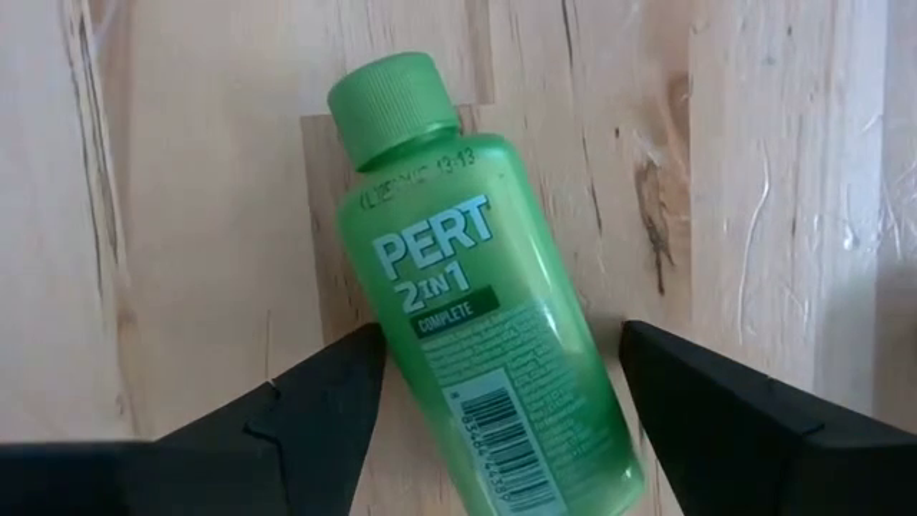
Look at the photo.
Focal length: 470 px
Report the depth value at the ribbed screw cap.
[1] 0.057 meters [2] 0.082 meters [3] 0.117 meters [4] 0.040 meters
Answer:
2
Would you mind estimating how wide the ribbed screw cap is?
Answer:
0.015 meters
What is the longest dimension of the ribbed screw cap?
[1] 0.021 meters [2] 0.011 meters [3] 0.006 meters [4] 0.003 meters
Answer:
1
